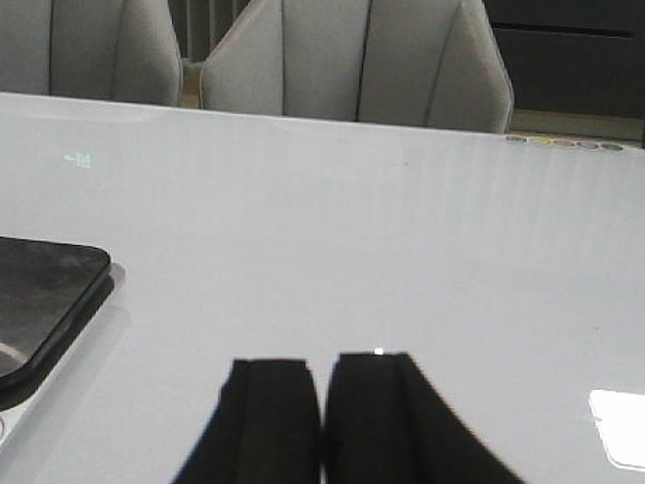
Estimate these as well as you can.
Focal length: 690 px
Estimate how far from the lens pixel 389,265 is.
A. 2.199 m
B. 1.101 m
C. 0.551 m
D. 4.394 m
C.
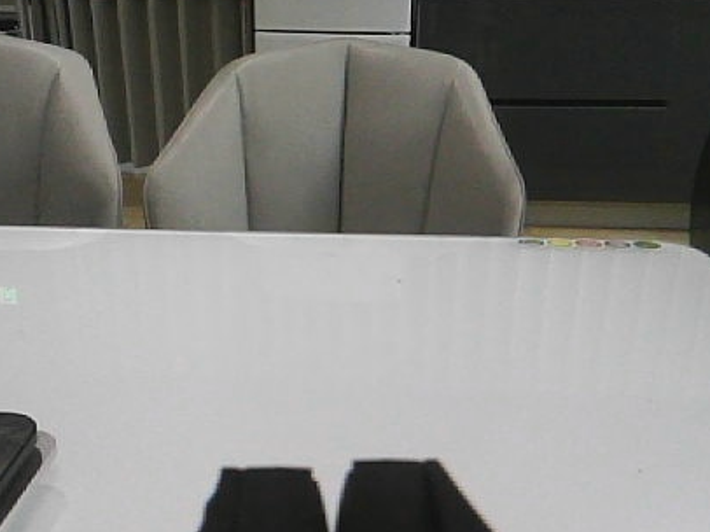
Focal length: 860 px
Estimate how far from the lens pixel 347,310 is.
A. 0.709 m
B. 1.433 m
A.
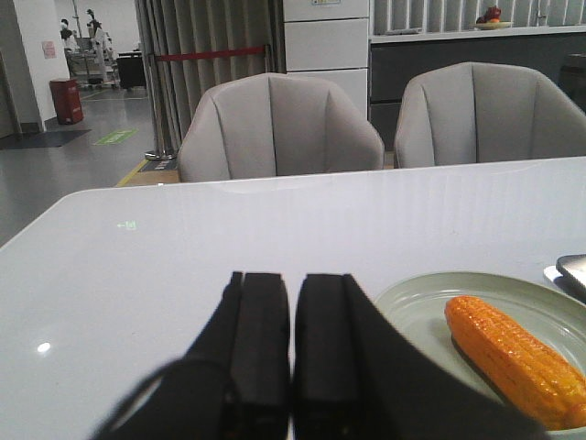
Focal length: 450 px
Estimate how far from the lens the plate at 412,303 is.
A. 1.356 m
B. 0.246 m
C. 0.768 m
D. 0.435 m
D.
